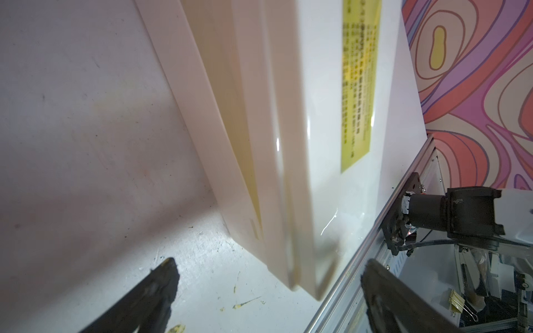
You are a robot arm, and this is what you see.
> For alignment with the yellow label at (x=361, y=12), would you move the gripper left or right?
Right.
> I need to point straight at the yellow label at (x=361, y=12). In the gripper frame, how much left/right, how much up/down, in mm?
37 mm to the right and 105 mm up.
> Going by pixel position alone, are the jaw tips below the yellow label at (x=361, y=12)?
Yes.
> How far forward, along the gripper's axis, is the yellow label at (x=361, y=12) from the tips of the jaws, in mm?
28 mm.
